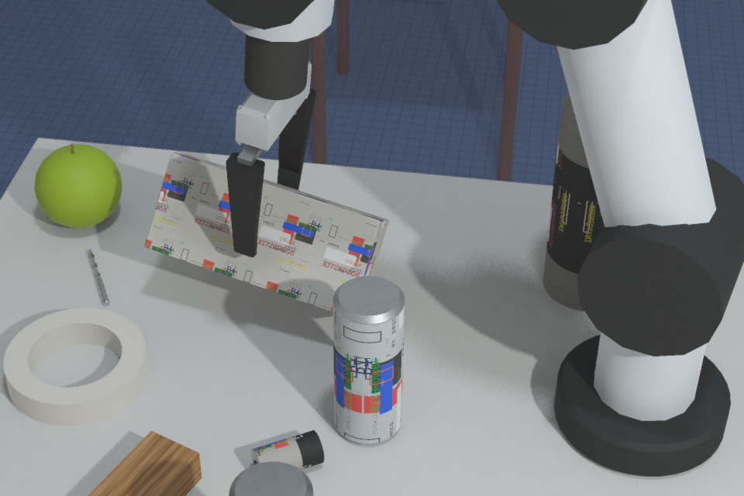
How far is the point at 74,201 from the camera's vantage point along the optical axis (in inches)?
48.19

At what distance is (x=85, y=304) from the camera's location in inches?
46.68

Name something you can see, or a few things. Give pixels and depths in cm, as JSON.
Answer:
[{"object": "can", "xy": [368, 359], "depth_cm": 99.7}]

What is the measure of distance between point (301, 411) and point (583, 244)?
0.903 feet

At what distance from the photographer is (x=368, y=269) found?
111.9cm

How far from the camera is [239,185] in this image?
103.8cm

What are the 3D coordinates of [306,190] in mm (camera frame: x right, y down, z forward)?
(-64, -56, 1319)

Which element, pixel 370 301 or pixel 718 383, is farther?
pixel 718 383

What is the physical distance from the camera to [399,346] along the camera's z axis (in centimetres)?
100.7

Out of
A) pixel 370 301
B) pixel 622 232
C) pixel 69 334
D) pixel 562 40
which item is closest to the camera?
pixel 562 40

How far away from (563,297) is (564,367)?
4.69 inches

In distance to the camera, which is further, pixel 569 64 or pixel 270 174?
pixel 270 174

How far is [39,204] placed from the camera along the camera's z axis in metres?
1.25

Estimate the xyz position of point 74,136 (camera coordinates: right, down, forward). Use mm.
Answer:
(-635, -237, 2892)

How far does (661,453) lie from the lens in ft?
3.33

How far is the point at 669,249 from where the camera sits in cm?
90.9

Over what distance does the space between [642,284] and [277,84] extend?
0.30 meters

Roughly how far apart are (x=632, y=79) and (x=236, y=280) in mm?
469
